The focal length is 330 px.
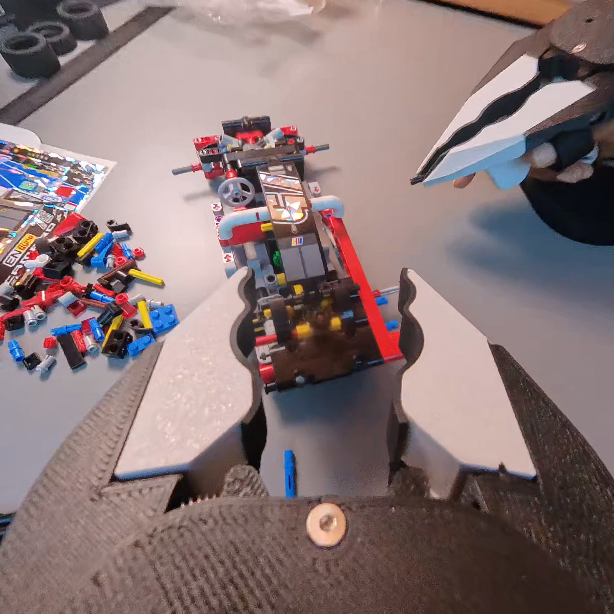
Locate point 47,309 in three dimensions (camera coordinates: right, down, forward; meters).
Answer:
(-0.170, 0.001, 0.230)

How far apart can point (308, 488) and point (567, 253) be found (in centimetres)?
27.7

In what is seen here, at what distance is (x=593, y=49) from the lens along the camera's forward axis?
0.179m

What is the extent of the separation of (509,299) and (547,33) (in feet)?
0.598

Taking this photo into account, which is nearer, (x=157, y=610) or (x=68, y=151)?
(x=157, y=610)

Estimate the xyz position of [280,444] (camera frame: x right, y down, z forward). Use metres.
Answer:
(-0.014, 0.080, 0.194)

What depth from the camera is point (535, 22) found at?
1.449 ft

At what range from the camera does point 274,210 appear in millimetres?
185

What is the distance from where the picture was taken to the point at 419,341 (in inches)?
3.63

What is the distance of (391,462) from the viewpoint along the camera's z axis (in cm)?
18.6

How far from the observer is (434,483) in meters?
0.067

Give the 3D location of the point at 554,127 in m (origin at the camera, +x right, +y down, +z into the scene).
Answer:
(0.148, -0.106, 0.181)

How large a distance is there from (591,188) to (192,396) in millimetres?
363

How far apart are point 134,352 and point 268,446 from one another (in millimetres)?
102

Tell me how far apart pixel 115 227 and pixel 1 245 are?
7.6cm

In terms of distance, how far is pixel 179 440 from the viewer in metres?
0.069

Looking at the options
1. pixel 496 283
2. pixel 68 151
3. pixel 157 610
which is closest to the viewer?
pixel 157 610

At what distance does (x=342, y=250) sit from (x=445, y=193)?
0.516 ft

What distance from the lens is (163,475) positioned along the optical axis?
0.208 ft

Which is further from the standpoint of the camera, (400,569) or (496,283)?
(496,283)

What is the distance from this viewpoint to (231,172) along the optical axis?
8.83 inches

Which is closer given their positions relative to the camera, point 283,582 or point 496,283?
point 283,582

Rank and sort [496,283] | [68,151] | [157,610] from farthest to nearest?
[68,151] → [496,283] → [157,610]
